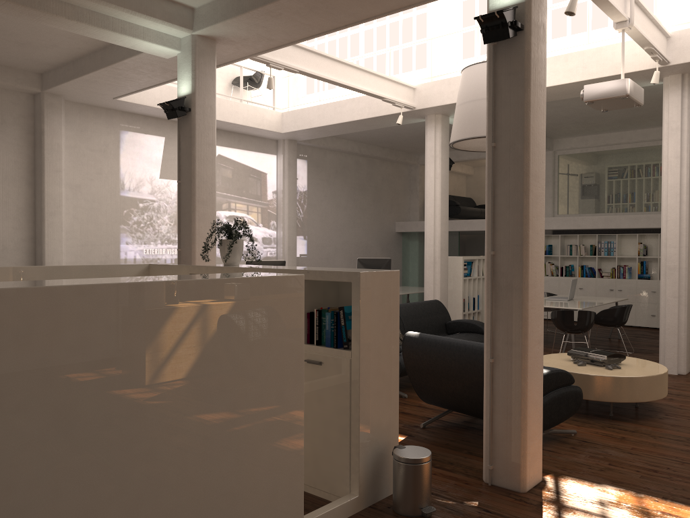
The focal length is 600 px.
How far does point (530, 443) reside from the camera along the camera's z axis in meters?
5.19

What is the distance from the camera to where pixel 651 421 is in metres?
7.27

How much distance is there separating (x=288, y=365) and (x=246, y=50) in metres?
6.12

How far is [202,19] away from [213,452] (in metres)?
6.24

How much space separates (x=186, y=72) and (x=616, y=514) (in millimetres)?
7200

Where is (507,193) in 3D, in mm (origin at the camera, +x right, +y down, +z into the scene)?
(1407, -570, 5188)

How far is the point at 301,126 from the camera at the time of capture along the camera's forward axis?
1465 centimetres

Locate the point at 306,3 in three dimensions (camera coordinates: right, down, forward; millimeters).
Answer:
(-451, -3032, 7084)

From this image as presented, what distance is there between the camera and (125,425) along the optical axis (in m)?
3.23

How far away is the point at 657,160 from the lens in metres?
16.1

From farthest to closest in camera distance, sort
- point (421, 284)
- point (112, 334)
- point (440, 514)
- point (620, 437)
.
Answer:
point (421, 284)
point (620, 437)
point (440, 514)
point (112, 334)

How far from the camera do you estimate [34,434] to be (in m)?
2.87

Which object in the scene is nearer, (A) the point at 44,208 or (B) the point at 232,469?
(B) the point at 232,469

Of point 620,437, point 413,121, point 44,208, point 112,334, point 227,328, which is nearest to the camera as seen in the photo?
point 112,334

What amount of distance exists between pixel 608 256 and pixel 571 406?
1104 cm

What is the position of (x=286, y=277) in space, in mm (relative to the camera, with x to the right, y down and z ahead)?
(-402, 128, 4123)

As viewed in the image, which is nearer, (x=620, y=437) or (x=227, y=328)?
(x=227, y=328)

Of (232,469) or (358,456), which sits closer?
(232,469)

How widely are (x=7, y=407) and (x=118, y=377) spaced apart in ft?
1.82

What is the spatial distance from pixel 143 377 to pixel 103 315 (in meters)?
0.43

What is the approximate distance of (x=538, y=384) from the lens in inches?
209

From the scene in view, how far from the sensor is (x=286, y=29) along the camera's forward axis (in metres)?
7.94

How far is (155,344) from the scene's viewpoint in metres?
3.36
